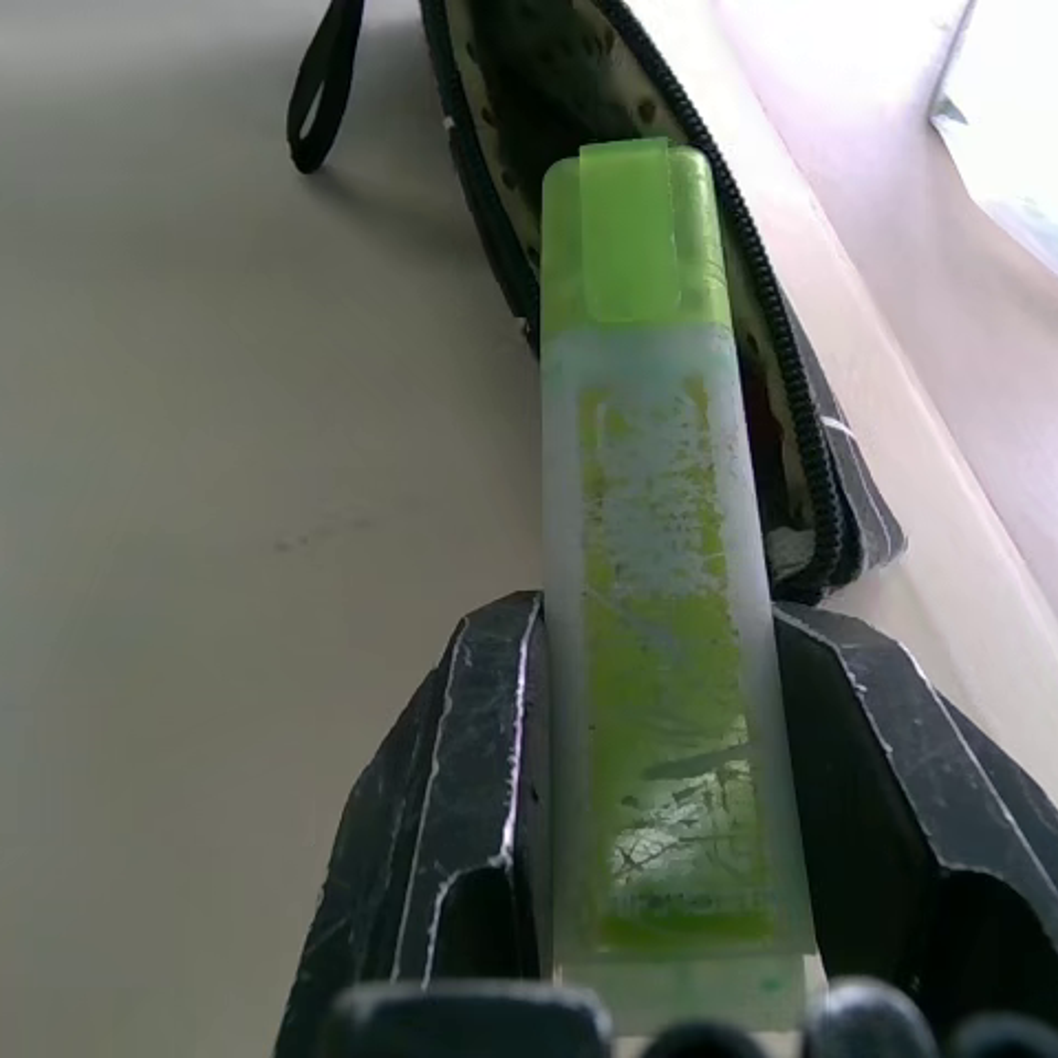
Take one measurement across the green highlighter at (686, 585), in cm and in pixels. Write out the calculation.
Physical size ~ 2.3 cm
Endpoints: (545, 590), (765, 583)
Size in pixels = sqrt((765 - 545)**2 + (590 - 583)**2) = 220 px
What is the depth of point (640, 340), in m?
0.101
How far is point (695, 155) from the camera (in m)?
0.114
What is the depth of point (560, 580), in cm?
9.0
